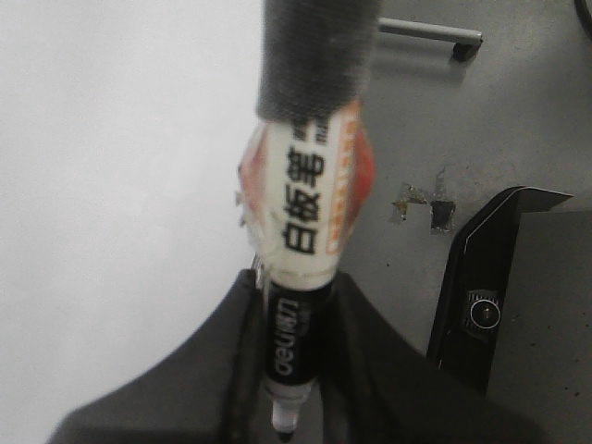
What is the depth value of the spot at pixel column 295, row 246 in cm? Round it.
9 centimetres
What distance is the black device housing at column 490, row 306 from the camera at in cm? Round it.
82 centimetres
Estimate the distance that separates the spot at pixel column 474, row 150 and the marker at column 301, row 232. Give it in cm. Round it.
110 centimetres
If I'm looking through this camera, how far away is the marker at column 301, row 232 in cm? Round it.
8 centimetres
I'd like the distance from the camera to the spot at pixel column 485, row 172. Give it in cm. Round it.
107 centimetres
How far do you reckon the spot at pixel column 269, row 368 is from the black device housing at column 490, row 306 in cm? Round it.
81 centimetres
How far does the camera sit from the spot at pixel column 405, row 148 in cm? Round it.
113 centimetres
